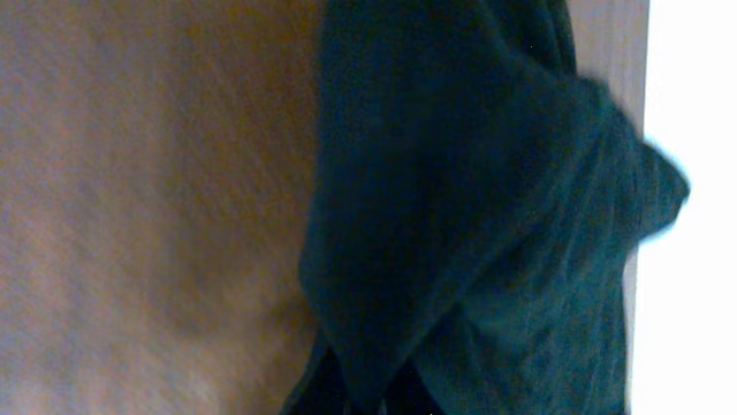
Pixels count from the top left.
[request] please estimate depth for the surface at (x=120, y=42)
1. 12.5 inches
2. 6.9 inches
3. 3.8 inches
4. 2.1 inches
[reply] 3
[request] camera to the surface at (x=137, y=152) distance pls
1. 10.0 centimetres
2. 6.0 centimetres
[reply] 1
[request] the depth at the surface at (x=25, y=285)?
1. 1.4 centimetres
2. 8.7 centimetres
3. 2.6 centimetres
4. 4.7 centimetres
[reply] 2
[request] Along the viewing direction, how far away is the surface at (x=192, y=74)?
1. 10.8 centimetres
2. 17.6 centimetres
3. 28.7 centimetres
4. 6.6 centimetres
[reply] 1
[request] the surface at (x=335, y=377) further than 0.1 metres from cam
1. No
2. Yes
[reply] 1
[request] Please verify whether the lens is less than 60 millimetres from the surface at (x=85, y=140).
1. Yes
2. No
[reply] 2
